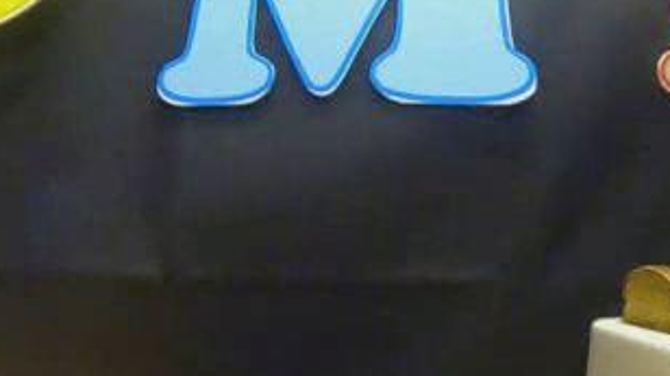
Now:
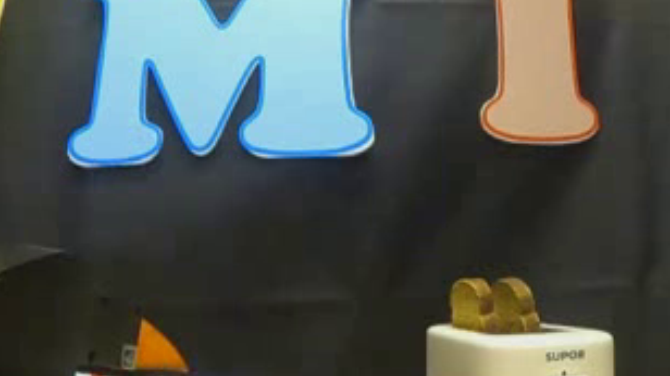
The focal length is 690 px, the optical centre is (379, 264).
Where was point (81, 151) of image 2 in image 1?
[174, 87]
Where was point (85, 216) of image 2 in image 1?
[177, 166]
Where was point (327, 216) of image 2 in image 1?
[473, 178]
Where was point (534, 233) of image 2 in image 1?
out of view
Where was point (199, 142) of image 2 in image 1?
[319, 80]
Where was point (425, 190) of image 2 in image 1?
[589, 153]
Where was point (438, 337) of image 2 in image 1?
[609, 334]
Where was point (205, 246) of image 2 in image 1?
[324, 207]
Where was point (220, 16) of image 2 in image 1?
out of view
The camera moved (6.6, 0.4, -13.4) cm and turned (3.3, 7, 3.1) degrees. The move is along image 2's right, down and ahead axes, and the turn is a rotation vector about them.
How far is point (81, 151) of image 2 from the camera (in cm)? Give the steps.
Match in image 1: (174, 87)
Lens distortion: too large to triangulate
Estimated depth ~ 74.6 cm
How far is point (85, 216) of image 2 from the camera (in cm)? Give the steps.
Match in image 1: (177, 166)
Lens distortion: too large to triangulate
Estimated depth ~ 74.8 cm
